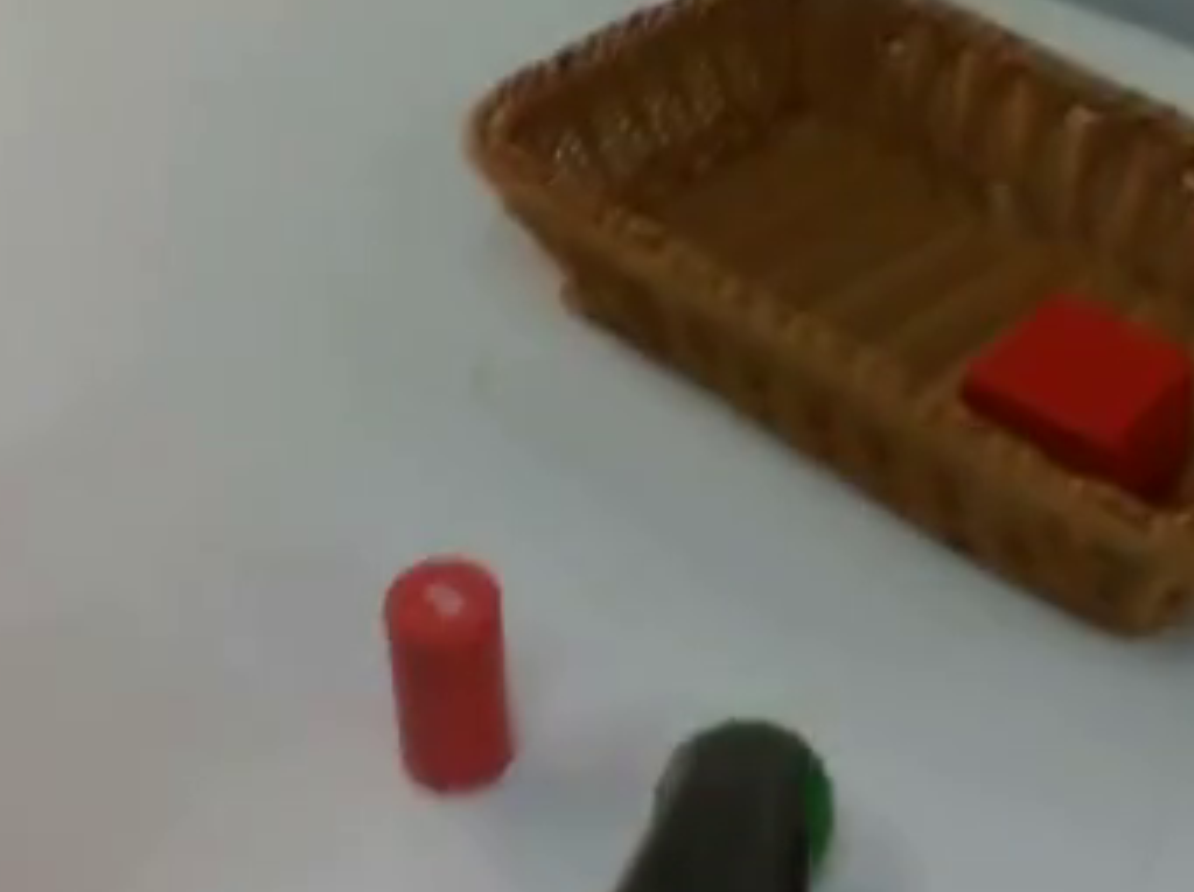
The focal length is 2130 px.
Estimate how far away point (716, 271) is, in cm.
63.1
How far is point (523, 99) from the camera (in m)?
0.703
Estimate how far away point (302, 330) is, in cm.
70.0
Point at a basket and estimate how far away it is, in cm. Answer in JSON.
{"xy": [803, 176], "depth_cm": 76.4}
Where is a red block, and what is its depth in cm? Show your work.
Location: (1090, 386)
Edges: (995, 344), (1188, 435)
Size in the image = sqrt((1188 - 995)^2 + (435 - 344)^2) = 213 px
Actual size ≈ 6.1 cm
Distance = focal length * actual size / size in the image = 2130 * 6.1 / 213 = 61.0 cm
